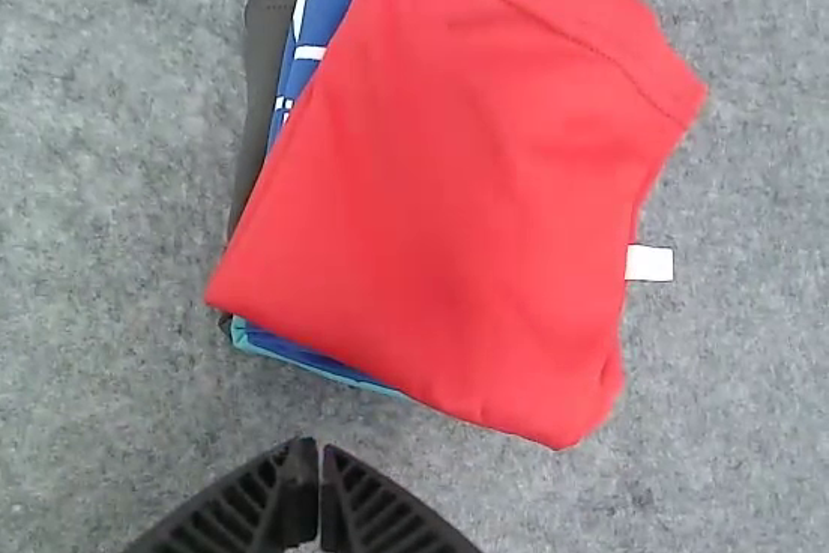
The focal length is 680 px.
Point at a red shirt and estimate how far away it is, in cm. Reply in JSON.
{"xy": [454, 214], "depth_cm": 24.3}
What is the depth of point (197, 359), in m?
0.275
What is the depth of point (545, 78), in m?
0.247
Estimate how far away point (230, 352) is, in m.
0.280
